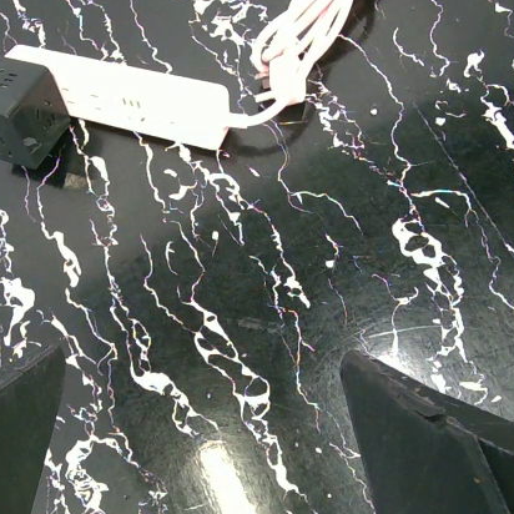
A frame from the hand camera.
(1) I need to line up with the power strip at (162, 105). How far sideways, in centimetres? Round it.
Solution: 4 centimetres to the left
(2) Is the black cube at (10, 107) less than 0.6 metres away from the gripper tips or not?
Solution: yes
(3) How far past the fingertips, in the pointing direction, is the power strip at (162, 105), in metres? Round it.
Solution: 0.27 metres
